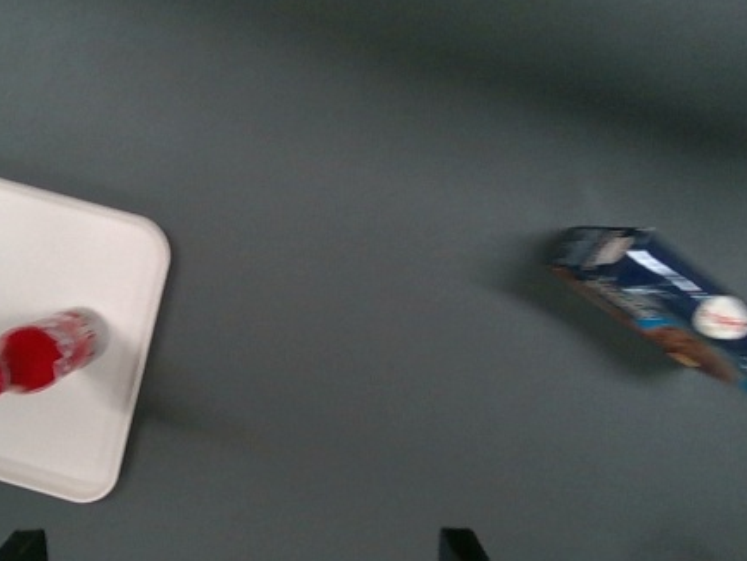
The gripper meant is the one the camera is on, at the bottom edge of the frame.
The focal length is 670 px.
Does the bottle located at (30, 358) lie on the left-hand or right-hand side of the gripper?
Left

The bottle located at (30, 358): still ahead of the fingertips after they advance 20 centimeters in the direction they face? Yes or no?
Yes

